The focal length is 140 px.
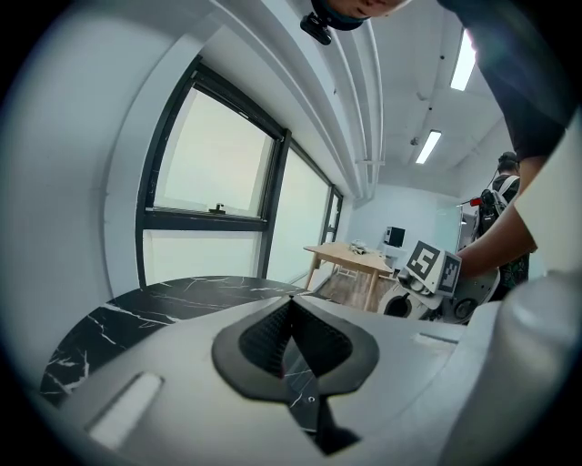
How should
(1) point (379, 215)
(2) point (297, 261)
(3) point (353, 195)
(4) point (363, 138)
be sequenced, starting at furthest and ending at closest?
(1) point (379, 215)
(3) point (353, 195)
(2) point (297, 261)
(4) point (363, 138)

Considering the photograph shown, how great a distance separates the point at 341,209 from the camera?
3.295 m

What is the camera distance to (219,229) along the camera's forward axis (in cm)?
81.2

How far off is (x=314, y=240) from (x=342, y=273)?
1.183 metres

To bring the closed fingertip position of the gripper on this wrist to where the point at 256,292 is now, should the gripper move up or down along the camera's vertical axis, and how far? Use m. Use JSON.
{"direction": "down", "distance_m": 0.172}

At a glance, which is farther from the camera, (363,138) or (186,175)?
(363,138)

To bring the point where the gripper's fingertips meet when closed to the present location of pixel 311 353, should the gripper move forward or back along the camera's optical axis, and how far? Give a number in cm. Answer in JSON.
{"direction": "back", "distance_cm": 3.6}

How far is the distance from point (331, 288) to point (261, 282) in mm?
1924

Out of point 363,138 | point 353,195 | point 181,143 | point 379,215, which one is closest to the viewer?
point 181,143

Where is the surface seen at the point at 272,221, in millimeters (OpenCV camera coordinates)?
(-145, -67, 1162)

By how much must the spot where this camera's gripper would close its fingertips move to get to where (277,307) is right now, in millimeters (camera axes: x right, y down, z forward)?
(-16, 1, -23)

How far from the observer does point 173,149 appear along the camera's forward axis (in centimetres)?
52.5

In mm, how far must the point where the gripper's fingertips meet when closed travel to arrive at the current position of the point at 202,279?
492

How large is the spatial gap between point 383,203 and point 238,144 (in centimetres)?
390.2

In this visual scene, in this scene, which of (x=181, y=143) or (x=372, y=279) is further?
(x=372, y=279)

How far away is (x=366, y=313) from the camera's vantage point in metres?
0.071

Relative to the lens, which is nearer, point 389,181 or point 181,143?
point 181,143

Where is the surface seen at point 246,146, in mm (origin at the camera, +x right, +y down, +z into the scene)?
(-313, -611, 903)

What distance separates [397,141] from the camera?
94.52 inches

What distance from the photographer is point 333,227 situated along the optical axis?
3126 millimetres

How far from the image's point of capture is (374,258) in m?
1.336

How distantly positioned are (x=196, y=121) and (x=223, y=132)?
0.605ft

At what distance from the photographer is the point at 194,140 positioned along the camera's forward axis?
1.970ft

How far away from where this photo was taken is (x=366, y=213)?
11.640 feet

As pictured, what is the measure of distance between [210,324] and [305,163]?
1787mm

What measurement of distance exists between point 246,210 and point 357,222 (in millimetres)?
3441

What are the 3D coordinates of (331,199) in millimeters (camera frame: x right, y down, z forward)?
(816, -575, 2556)
